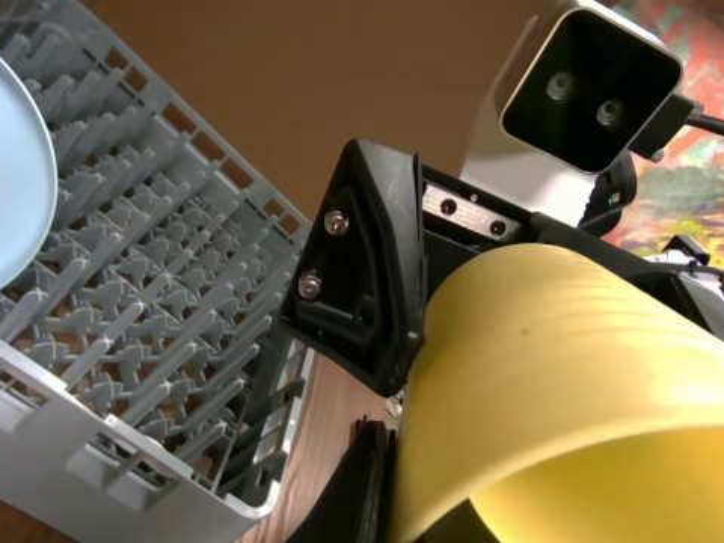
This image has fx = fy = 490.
Ranking pixel column 404, row 187 and pixel column 174, row 424 by depth, the farther comes out as pixel column 174, row 424.
The distance from the camera to pixel column 266, row 432 comes out to 44.9 cm.
Looking through the camera, pixel column 80, row 406 is about 30.6 cm away.
The estimated distance from pixel column 80, row 406 to pixel column 160, row 478 is 7.4 cm.
Pixel column 392, row 192 sits 12.8 cm from the camera.
Going straight from pixel column 561, row 139 to pixel column 392, row 192 covers 7.5 cm.
